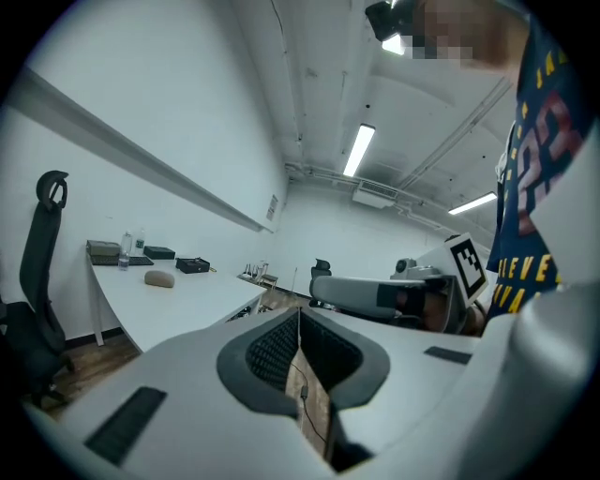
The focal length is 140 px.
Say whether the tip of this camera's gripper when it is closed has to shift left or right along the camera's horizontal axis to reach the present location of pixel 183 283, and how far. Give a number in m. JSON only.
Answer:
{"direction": "left", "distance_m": 0.711}

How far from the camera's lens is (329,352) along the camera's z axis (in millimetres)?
72

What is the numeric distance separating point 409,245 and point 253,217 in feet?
13.296

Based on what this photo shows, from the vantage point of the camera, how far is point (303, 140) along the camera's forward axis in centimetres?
242.0

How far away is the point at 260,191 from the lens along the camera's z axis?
2.318 m

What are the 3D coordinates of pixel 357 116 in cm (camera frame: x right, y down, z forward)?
(90.0, -188.5, 164.4)

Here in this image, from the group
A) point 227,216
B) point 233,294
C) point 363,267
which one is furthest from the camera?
point 363,267

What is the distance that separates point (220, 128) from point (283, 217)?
2738 millimetres

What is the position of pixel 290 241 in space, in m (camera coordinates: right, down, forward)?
(-0.218, 0.029, 3.656)

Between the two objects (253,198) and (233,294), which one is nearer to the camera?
(233,294)

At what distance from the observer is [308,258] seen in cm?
356.5

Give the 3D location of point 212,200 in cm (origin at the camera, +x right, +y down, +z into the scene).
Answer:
(-103.2, -48.3, 150.6)

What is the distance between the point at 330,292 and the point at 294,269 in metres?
3.521

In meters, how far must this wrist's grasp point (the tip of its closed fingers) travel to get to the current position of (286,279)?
3.584

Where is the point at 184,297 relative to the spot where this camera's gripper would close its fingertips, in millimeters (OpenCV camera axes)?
(-582, 235, 456)

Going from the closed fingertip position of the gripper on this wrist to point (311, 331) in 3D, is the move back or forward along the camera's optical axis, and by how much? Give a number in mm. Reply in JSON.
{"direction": "back", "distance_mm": 21}

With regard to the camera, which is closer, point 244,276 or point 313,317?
point 313,317

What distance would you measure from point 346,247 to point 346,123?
2710 mm

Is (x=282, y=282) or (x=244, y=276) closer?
(x=244, y=276)

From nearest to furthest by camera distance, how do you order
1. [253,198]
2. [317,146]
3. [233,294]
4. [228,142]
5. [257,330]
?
[257,330] < [233,294] < [228,142] < [253,198] < [317,146]

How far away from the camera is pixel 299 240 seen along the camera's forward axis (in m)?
3.639

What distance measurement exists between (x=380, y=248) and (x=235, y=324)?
13.188 ft

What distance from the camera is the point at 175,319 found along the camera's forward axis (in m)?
0.395

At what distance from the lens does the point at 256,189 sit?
2.175m

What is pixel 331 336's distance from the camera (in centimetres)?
7.1

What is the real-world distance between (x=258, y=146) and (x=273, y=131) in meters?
0.576

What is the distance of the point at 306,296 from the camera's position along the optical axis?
3431 millimetres
